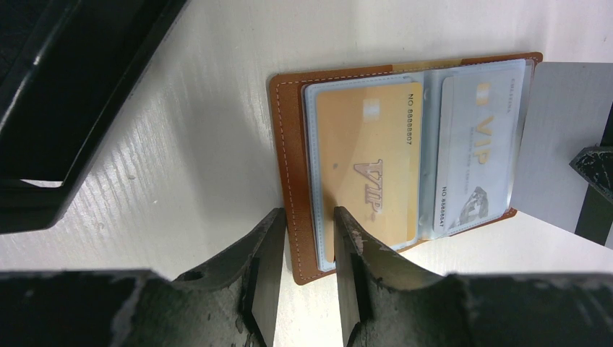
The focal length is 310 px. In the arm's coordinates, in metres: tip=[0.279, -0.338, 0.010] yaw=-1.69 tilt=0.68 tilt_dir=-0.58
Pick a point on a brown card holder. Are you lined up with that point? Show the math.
Brown card holder: pixel (293, 166)
Going straight down, the gripper lands at: (307, 213)
Error right in the picture ≈ -0.007 m
Error up in the picture ≈ 0.024 m
Picture right, in the arm's axes = (cos(yaw), sin(yaw)) = (cos(-1.69), sin(-1.69)) = (-0.119, -0.993)
Picture up, in the arm's axes = (-sin(yaw), cos(yaw)) = (0.993, -0.119)
Move = error right * picture right + error up * picture up = -0.007 * (-0.119, -0.993) + 0.024 * (0.993, -0.119) = (0.025, 0.004) m
Goal = tip + move = (0.279, -0.338) + (0.025, 0.004) = (0.304, -0.334) m
Distance to move = sqrt(0.025^2 + 0.004^2) = 0.025 m
Lined up (within 0.02 m)? 0.025 >= 0.02, so no
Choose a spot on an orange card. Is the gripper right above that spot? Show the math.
Orange card: pixel (368, 159)
Going straight down, the gripper lands at: (307, 213)
Error right in the picture ≈ 0.028 m
Error up in the picture ≈ 0.026 m
Picture right, in the arm's axes = (cos(yaw), sin(yaw)) = (cos(-1.69), sin(-1.69)) = (-0.119, -0.993)
Picture up, in the arm's axes = (-sin(yaw), cos(yaw)) = (0.993, -0.119)
Move = error right * picture right + error up * picture up = 0.028 * (-0.119, -0.993) + 0.026 * (0.993, -0.119) = (0.022, -0.031) m
Goal = tip + move = (0.279, -0.338) + (0.022, -0.031) = (0.301, -0.369) m
Distance to move = sqrt(0.022^2 + (-0.031)^2) = 0.038 m
Lined up (within 0.02 m)? 0.038 >= 0.02, so no
